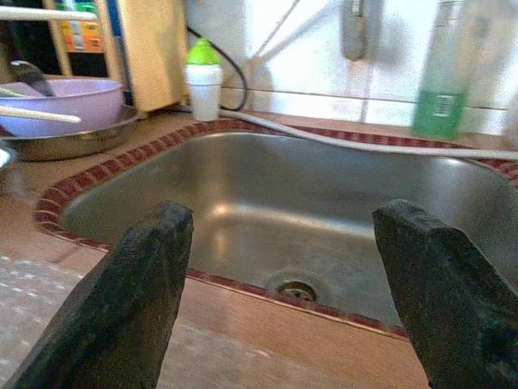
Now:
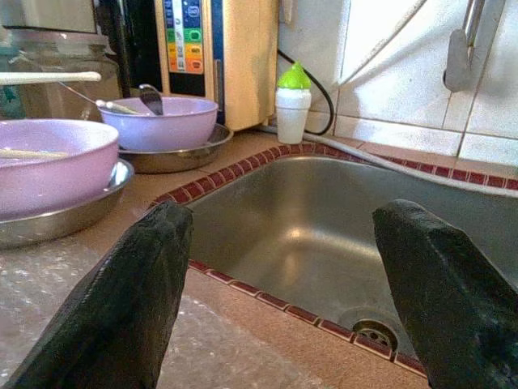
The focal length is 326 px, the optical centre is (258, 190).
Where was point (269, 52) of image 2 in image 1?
[176, 27]
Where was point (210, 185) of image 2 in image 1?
[119, 168]
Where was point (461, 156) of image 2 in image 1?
[365, 120]
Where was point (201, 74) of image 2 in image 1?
[102, 53]
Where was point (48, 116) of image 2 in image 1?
out of view
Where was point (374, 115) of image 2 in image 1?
[286, 88]
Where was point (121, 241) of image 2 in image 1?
on the gripper
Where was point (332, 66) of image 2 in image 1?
[241, 40]
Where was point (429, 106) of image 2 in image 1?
[334, 76]
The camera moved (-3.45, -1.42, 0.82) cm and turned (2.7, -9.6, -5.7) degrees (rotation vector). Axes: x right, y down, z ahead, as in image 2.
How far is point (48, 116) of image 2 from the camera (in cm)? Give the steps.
In image 1: out of view, so can't triangulate
Depth ≈ 44.1 cm
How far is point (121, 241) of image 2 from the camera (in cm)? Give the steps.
In image 1: it moves with the camera, so can't triangulate
Depth ≈ 7.1 cm
